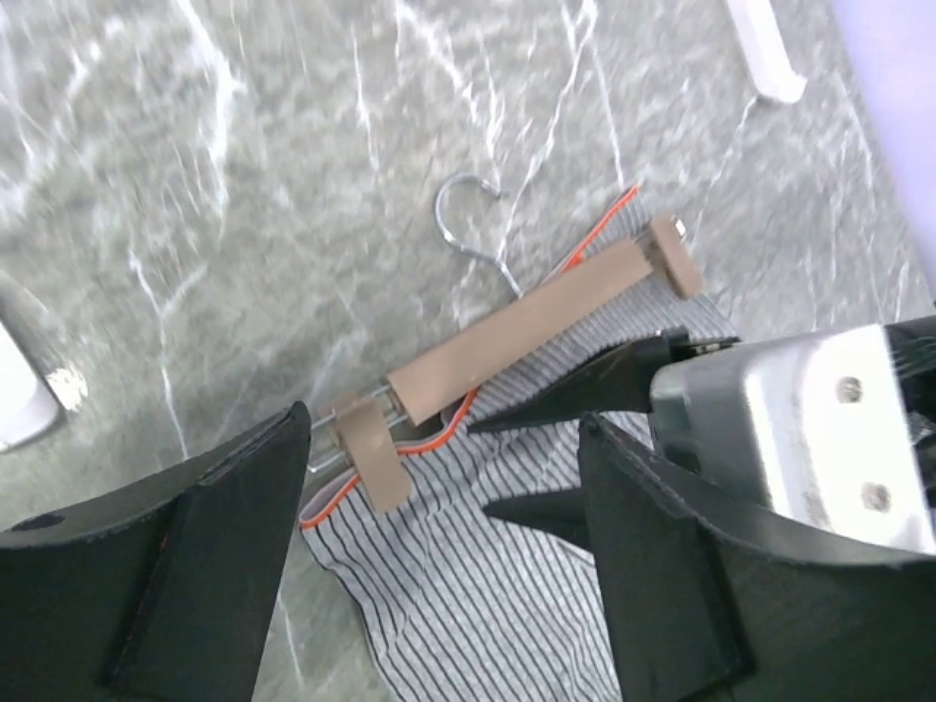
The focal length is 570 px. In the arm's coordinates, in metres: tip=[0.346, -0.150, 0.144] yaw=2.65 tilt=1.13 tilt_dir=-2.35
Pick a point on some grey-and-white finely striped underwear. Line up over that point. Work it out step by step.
Grey-and-white finely striped underwear: at (483, 607)
Going straight down, the gripper lands at: (304, 434)
Gap right in the picture ≈ 0.100 m
Gap up in the picture ≈ -0.088 m
Picture right, in the arm's axes = (cos(yaw), sin(yaw)) = (cos(2.65), sin(2.65)) = (-0.882, 0.472)
Picture up, in the arm's axes = (-sin(yaw), cos(yaw)) = (-0.472, -0.882)
Move = gap right * picture right + gap up * picture up = 0.100 * (-0.882, 0.472) + (-0.088) * (-0.472, -0.882) = (-0.047, 0.125) m
Target = tip + move = (0.346, -0.150) + (-0.047, 0.125) = (0.299, -0.025) m
Distance to move = sqrt((-0.047)^2 + 0.125^2) = 0.134 m
Already lined up (within 0.02 m)? 0.134 >= 0.02, so no
